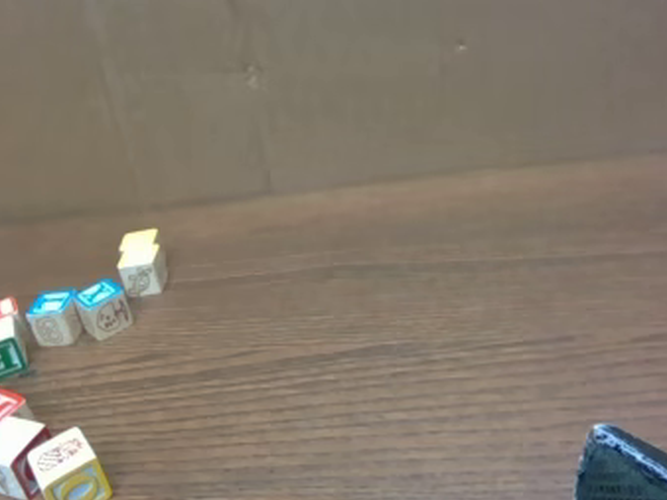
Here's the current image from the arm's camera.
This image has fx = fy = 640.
> How far is the block located at (66, 467) from my fingertips, in millimetres?
Something like 263 millimeters.
